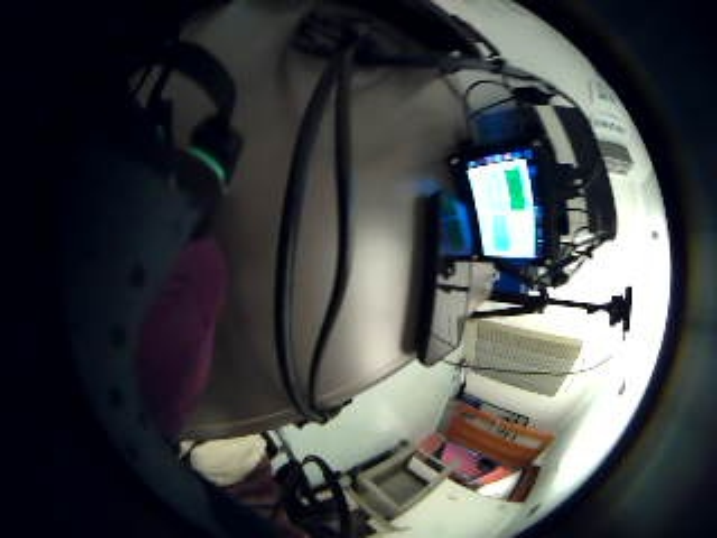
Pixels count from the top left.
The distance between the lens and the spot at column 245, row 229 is 2.7 inches.
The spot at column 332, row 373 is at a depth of 3.9 inches.
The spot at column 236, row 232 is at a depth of 2.5 inches.
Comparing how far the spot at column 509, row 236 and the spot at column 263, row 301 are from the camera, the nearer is the spot at column 263, row 301.
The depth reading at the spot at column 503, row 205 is 5.3 inches.
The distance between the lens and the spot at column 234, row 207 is 2.4 inches.
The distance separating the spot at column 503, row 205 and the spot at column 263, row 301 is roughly 8.3 inches.
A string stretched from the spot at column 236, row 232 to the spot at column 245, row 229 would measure 0.2 inches.
